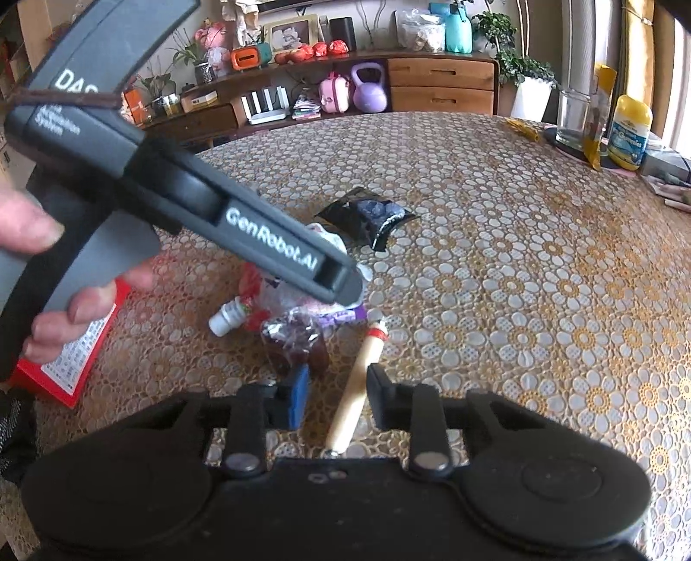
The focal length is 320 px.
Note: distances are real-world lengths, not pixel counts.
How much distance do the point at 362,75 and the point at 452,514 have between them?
1712mm

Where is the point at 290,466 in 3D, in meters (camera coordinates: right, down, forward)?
(-0.010, 0.034, 0.057)

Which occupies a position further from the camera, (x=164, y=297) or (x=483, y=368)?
(x=164, y=297)

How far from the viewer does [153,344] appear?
0.221 m

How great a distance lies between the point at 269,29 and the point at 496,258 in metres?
1.968

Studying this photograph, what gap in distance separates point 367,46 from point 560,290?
1825mm

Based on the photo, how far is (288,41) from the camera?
1.406 m

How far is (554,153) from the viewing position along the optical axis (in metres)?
0.344

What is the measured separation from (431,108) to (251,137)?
1.196m

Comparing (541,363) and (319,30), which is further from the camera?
(319,30)

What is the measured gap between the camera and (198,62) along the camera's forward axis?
139.7 centimetres

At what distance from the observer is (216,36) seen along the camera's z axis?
1338 millimetres

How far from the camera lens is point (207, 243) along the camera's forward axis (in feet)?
0.976

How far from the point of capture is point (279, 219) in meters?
0.098

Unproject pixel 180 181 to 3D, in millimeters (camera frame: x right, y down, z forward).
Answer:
(-45, -32, 79)

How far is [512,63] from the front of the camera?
1.031 meters

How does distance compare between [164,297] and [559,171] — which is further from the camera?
[559,171]

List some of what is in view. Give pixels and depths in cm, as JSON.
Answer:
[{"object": "stick", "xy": [356, 386], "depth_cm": 16.6}, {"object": "low wooden sideboard", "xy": [440, 84], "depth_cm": 121.6}, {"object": "purple kettlebell", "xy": [369, 88], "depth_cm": 132.3}]
